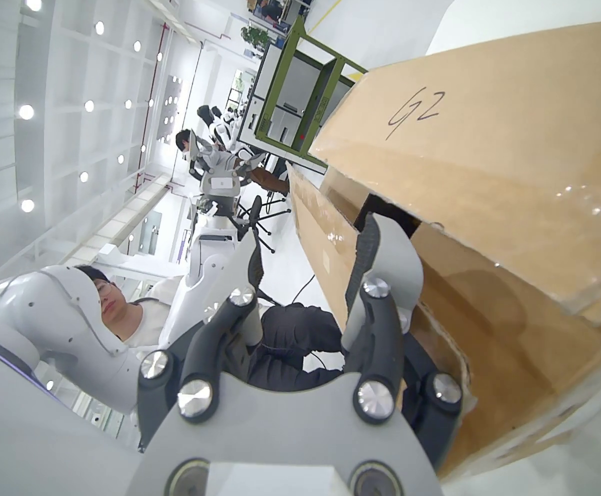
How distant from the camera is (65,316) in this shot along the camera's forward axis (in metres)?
0.296

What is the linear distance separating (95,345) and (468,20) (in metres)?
0.769

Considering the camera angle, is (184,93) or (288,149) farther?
(184,93)

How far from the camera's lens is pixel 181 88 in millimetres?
5790

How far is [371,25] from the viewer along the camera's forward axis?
2.121 meters

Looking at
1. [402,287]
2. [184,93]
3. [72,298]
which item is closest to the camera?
[402,287]

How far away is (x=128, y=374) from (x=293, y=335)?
0.548m

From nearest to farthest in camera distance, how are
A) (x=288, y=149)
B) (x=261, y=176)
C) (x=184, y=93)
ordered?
(x=288, y=149) < (x=261, y=176) < (x=184, y=93)

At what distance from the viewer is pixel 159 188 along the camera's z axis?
6.526 meters

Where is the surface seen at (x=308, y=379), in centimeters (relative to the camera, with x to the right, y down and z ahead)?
(2.0, 43.2, 79.8)

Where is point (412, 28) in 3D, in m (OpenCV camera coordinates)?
(0.787, -1.528, 1.516)

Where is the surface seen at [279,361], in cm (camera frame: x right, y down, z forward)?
(-8.7, 43.2, 92.1)

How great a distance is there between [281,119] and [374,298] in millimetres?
1983

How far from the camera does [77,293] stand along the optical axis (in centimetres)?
31.4

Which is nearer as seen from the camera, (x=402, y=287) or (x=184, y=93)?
(x=402, y=287)

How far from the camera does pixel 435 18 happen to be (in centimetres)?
131.1

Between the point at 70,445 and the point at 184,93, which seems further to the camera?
the point at 184,93

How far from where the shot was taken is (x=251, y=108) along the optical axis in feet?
5.539

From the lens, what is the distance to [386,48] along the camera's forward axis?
1775 millimetres

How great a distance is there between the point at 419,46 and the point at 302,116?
89.4cm

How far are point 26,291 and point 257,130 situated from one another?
1.465 metres

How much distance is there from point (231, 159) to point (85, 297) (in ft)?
1.075

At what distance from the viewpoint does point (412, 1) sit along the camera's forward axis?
1.577 meters
